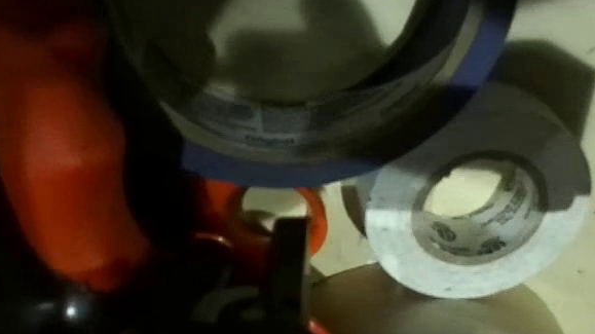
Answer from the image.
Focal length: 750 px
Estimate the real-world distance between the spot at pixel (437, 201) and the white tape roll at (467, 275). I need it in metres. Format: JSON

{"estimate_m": 0.022}

